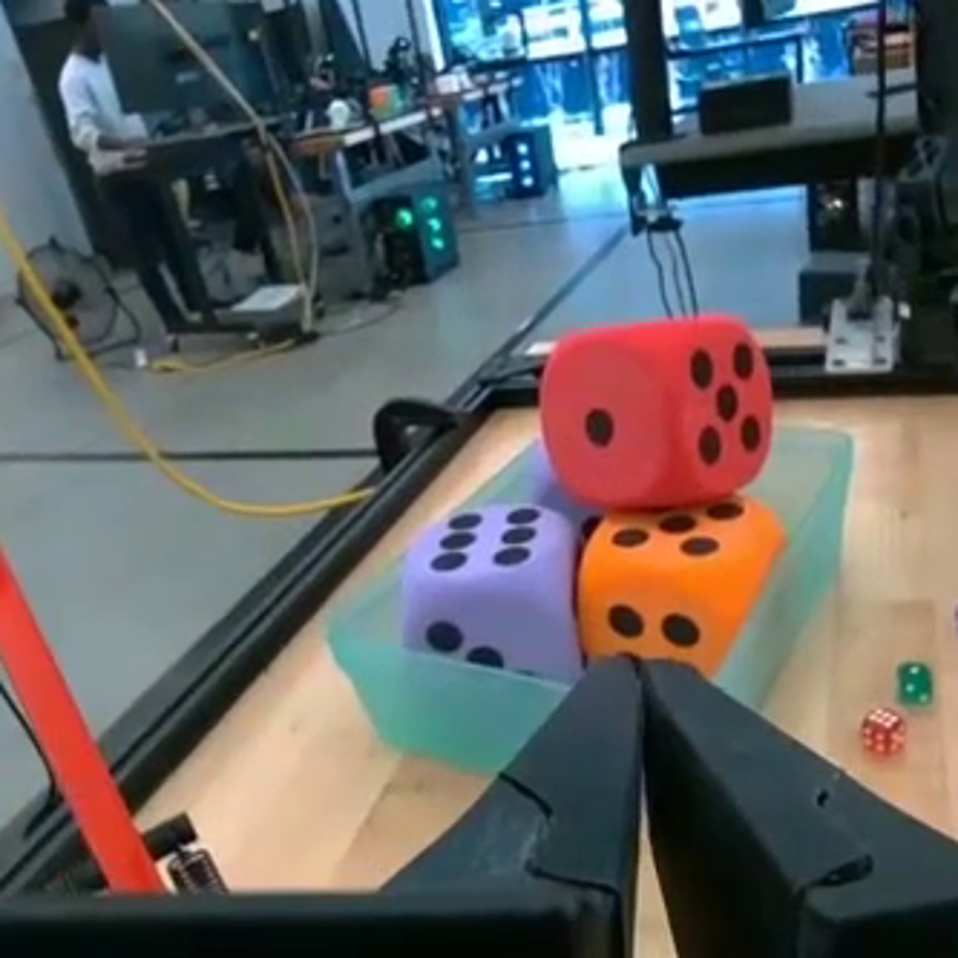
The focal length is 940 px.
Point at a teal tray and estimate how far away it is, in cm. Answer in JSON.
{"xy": [455, 709], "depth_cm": 38.6}
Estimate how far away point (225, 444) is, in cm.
325.4
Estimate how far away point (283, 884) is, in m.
0.371
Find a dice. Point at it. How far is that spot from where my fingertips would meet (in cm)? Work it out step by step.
Where the fingertips would meet: at (635, 689), depth ≈ 11.0 cm
Dice: at (487, 573), depth ≈ 39.9 cm
Ahead = object depth − fingertip depth = 39.9 − 11.0 = 28.9 cm
Right of the fingertips ≈ -3.6 cm
Down from the fingertips ≈ 0.1 cm
Total distance = √(ahead² + right² + down²) = √(28.9² + (-3.6)² + 0.1²) = 29.1 cm
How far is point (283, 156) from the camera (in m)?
4.294
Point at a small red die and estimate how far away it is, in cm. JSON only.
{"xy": [881, 729], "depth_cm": 38.3}
